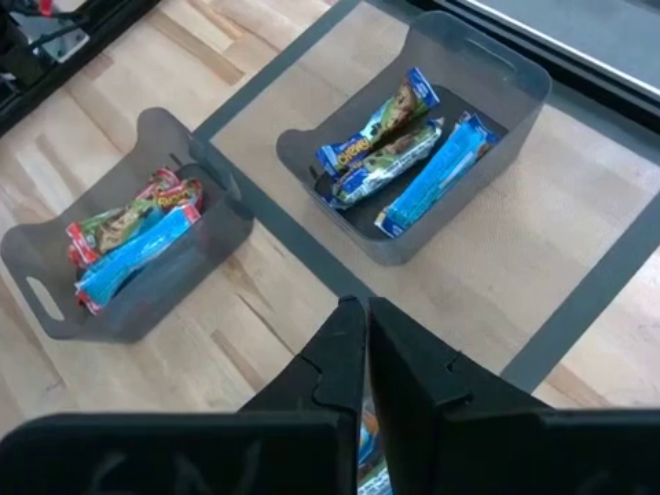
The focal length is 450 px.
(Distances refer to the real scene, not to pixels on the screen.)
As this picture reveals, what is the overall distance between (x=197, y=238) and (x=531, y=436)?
36.7 cm

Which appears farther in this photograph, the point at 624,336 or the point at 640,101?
the point at 640,101

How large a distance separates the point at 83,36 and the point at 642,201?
2.155ft

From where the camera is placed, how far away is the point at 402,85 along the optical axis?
1.391 feet

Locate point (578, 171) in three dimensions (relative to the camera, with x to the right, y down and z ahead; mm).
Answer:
(219, -67, 393)

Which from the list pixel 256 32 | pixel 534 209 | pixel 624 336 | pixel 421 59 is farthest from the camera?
pixel 256 32

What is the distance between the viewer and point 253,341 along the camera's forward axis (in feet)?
1.307

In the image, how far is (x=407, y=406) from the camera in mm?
74

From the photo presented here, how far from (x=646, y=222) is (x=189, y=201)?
1.295 ft

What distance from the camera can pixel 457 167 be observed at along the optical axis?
39.5 centimetres

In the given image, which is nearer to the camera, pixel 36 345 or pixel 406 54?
pixel 406 54

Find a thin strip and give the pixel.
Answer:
(370, 447)

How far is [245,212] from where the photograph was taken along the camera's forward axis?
1.388ft

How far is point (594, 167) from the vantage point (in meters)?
0.391

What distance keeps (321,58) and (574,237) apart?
1.060 ft

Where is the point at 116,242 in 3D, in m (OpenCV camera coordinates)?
(-0.200, -0.005, 0.419)

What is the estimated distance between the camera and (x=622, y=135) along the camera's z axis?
1.299ft

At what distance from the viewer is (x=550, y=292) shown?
0.361m
